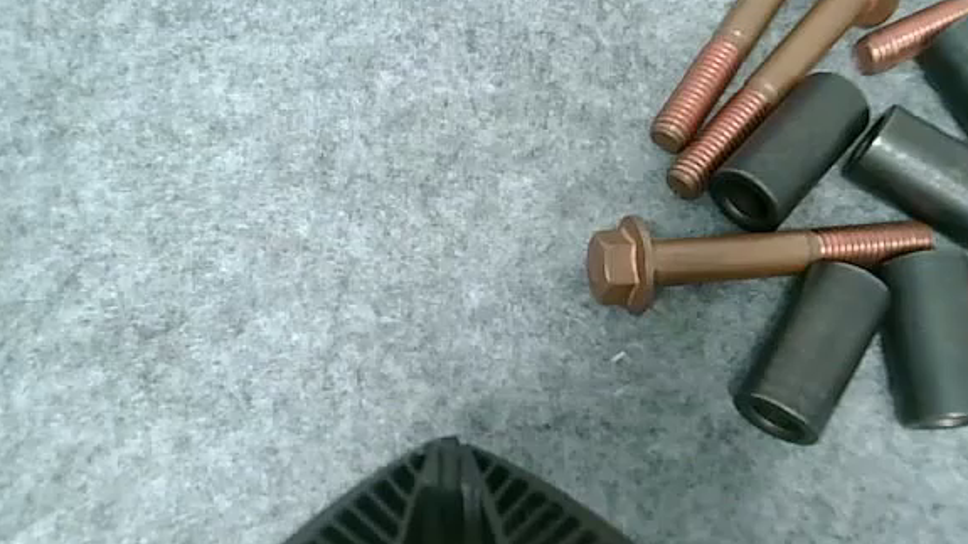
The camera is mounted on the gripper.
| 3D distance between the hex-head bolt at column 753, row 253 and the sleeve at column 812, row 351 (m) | 0.024 |
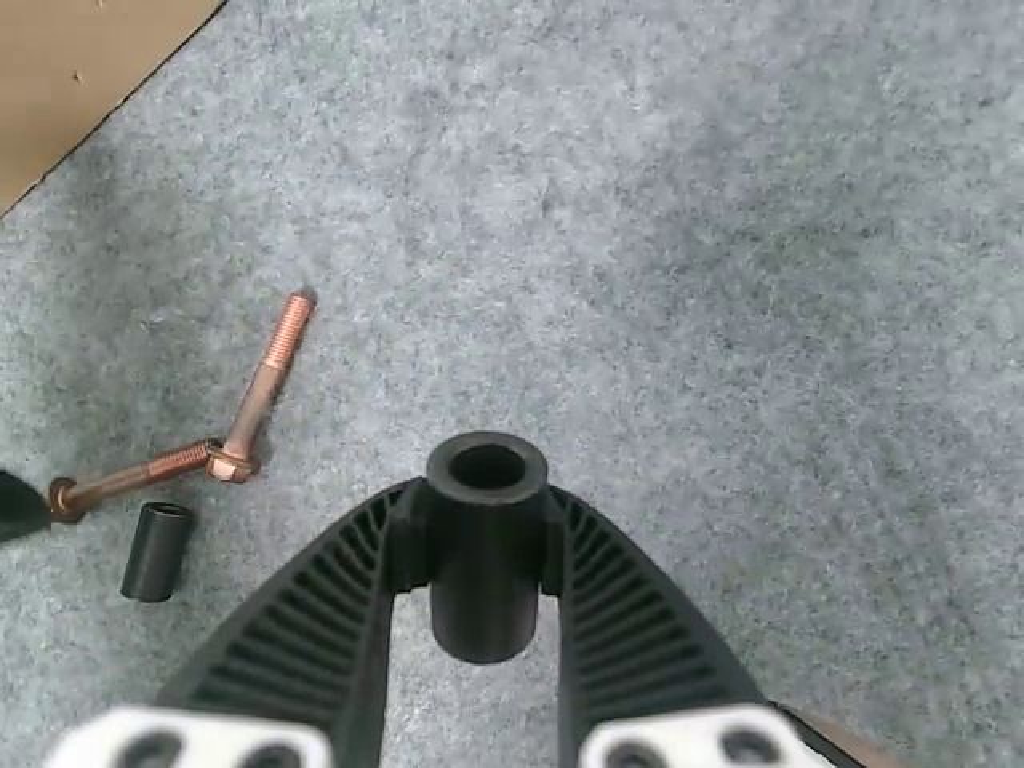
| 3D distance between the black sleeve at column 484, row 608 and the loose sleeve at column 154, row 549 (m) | 0.198 |
